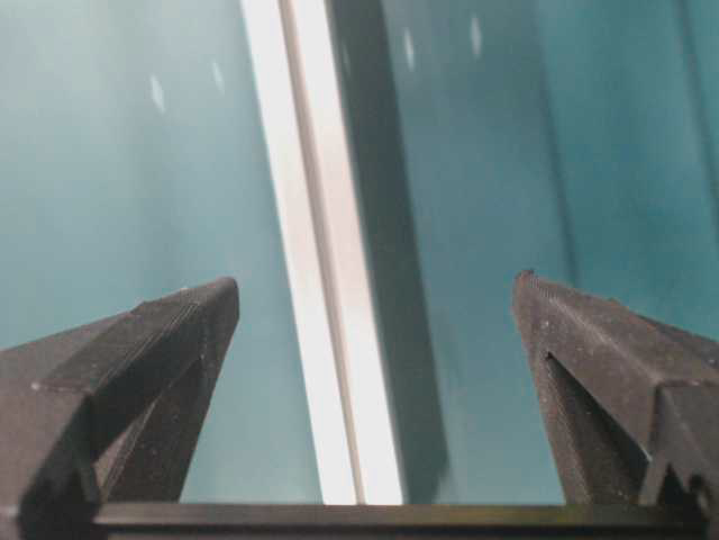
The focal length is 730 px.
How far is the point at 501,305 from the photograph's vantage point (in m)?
0.322

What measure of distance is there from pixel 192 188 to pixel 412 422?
0.143m

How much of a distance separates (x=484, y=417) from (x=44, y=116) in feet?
0.784

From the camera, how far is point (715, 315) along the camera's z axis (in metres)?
0.315

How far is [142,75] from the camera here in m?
0.327

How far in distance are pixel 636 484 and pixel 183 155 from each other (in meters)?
0.258

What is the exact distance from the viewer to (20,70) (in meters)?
0.328

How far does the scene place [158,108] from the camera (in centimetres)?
32.7

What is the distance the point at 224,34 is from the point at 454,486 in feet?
0.737

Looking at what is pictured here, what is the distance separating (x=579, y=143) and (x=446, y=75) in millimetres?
65

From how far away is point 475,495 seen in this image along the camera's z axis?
324 mm

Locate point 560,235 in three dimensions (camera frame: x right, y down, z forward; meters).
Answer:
(0.090, -0.020, 0.321)

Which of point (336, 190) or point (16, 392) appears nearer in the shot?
point (16, 392)

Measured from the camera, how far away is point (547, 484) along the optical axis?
12.65 inches

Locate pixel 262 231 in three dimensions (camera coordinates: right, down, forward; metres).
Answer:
(-0.041, -0.022, 0.327)

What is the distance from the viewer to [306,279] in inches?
10.82

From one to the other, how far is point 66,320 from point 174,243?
0.060 meters

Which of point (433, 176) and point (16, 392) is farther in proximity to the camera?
point (433, 176)

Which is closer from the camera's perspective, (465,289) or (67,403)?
(67,403)

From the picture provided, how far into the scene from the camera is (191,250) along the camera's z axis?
0.328 m

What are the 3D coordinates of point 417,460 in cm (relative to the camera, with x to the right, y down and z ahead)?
(2.8, 8.0, 32.4)
